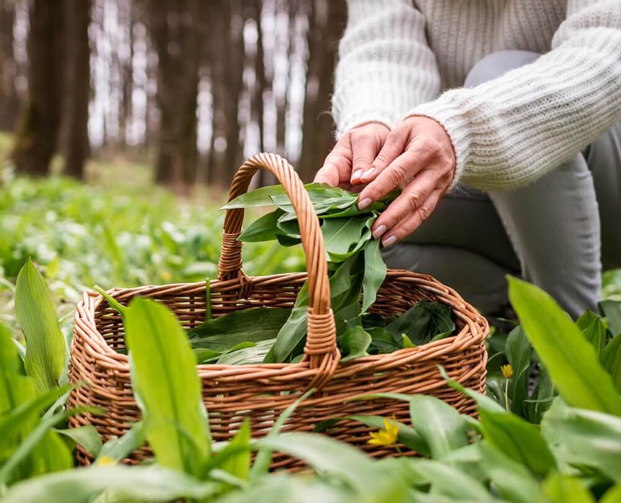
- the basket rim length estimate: 16 inches
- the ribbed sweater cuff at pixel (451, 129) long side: 3 inches
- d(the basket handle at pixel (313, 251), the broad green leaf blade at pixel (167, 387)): 7 inches
